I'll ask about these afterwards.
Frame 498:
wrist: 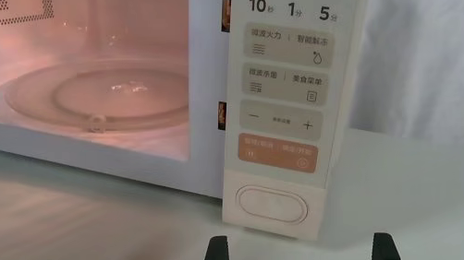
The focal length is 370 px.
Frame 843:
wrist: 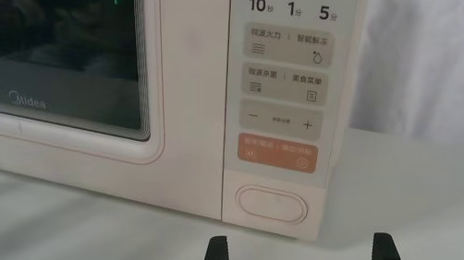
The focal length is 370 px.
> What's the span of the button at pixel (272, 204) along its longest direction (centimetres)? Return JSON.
{"result_cm": 6}
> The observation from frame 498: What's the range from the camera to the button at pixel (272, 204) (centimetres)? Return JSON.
{"result_cm": 29}
